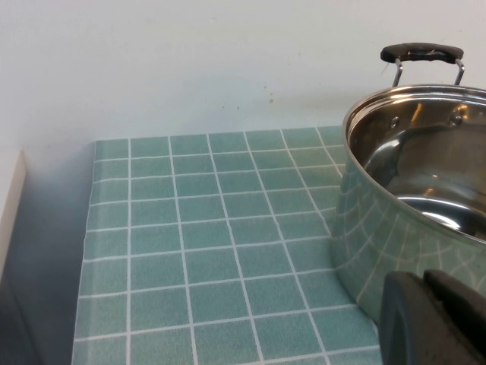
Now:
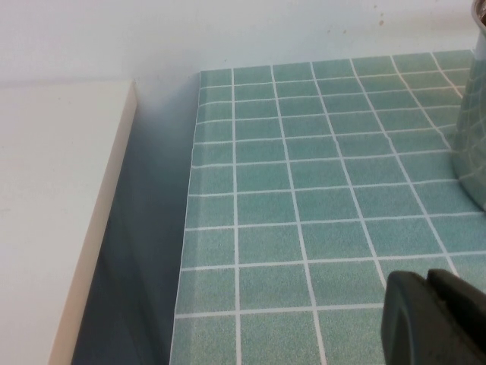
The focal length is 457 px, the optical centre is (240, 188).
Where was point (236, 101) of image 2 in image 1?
[133, 178]
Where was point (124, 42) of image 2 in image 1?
[12, 113]
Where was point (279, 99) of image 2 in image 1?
[176, 176]
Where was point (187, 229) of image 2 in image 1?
[76, 339]
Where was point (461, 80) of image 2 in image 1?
[341, 158]
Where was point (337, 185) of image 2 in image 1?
[229, 277]
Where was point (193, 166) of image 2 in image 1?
[85, 261]
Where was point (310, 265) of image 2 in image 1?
out of view
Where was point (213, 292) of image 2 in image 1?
out of view
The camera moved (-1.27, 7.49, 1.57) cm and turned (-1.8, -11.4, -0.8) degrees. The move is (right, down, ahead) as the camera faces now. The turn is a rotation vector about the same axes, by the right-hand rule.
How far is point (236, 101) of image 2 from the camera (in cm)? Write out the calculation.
Same point in image 1: (133, 178)
Lens distortion: small
Without the rotation = (133, 178) rotated by (1.8, 11.4, 0.8) degrees = (226, 163)
Parallax in y = 163 - 101 = 62 px
Pixels from centre = 163 - 188 = -25 px
Depth = (focal length · move down - pixels from centre · move ahead) / parallax = (457 · 7.49 - (-25) · 1.57) / 62 = (3422.93 - (-39.25)) / 62 = 3462.18 / 62 = 55.8 cm
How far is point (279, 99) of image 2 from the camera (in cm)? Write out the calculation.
Same point in image 1: (176, 176)
Lens distortion: small
Without the rotation = (176, 176) rotated by (1.8, 11.4, 0.8) degrees = (268, 161)
Parallax in y = 161 - 99 = 62 px
Pixels from centre = 161 - 188 = -27 px
Depth = (focal length · move down - pixels from centre · move ahead) / parallax = (457 · 7.49 - (-27) · 1.57) / 62 = (3422.93 - (-42.39)) / 62 = 3465.32 / 62 = 55.9 cm
